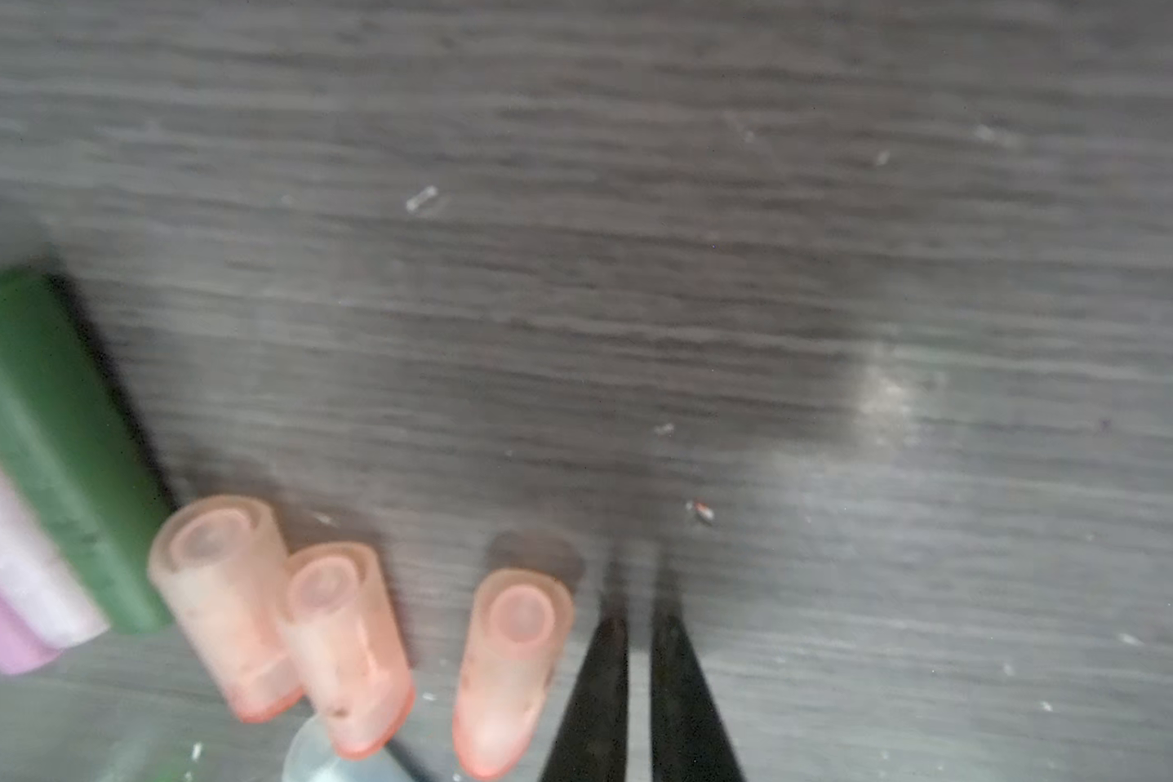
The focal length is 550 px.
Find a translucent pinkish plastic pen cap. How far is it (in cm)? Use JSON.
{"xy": [335, 608], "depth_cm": 8.4}
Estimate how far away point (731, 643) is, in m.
0.094
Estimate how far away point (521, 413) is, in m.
0.074
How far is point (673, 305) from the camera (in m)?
0.064
